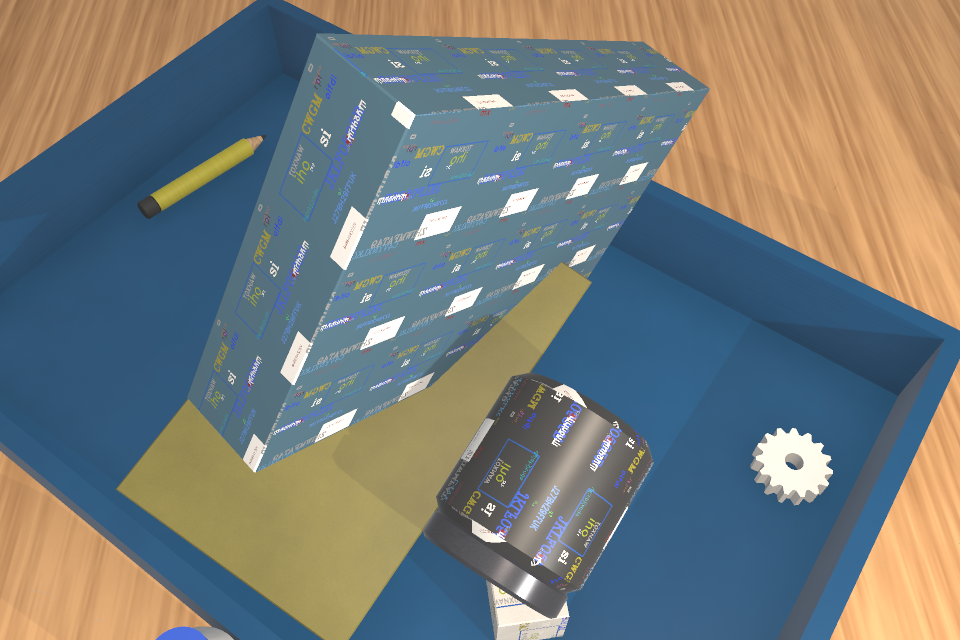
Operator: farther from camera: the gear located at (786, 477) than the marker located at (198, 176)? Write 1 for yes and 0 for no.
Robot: 0
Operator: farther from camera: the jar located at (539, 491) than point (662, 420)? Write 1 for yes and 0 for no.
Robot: 0
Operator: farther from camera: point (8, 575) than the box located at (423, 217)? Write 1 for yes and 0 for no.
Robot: 1
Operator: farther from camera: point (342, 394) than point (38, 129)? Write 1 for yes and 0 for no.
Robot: 0
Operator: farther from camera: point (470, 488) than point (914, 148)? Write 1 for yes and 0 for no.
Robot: 0
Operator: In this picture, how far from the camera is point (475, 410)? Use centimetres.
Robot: 49.6
